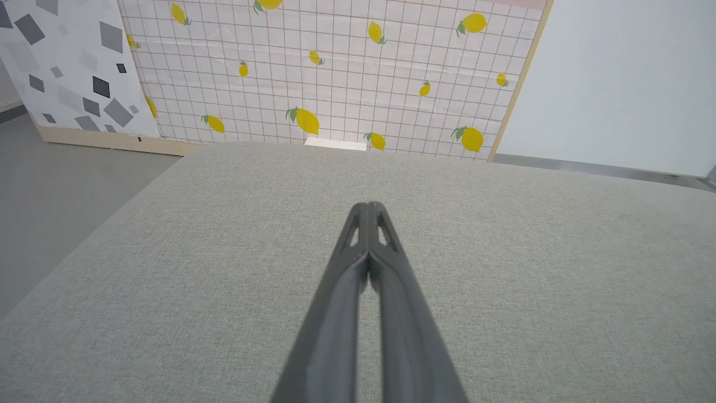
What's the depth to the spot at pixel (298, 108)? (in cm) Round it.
95 cm
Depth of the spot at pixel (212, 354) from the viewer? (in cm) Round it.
20 cm
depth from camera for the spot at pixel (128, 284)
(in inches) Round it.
9 in
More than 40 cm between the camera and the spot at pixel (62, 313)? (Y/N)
N
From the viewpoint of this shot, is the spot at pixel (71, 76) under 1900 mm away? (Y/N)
Y
